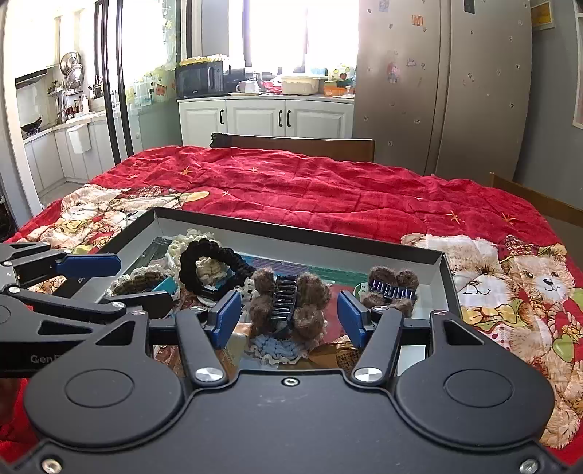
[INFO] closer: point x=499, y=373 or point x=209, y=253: point x=499, y=373
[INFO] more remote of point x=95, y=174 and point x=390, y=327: point x=95, y=174
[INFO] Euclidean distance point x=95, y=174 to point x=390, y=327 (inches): 121.9
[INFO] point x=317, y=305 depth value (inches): 6.6
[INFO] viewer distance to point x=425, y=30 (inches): 33.9
